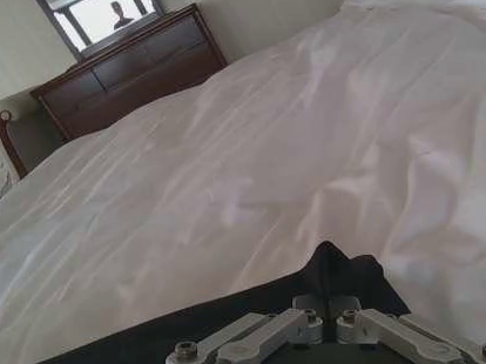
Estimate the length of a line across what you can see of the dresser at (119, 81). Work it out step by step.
Physical span ≈ 112.3 cm
Edges: (50, 117), (210, 35)
Span in the image = sqrt((210 - 50)^2 + (117 - 35)^2) = 180 px
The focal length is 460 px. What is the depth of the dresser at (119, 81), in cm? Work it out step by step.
Depth = focal length * physical span / span in the image = 460 * 112.3 / 180 = 287.0 cm
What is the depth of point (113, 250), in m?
0.514
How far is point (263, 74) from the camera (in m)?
1.028
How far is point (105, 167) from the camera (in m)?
0.921
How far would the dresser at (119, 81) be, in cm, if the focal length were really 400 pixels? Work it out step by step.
Depth = focal length * physical span / span in the image = 400 * 112.3 / 180 = 249.6 cm
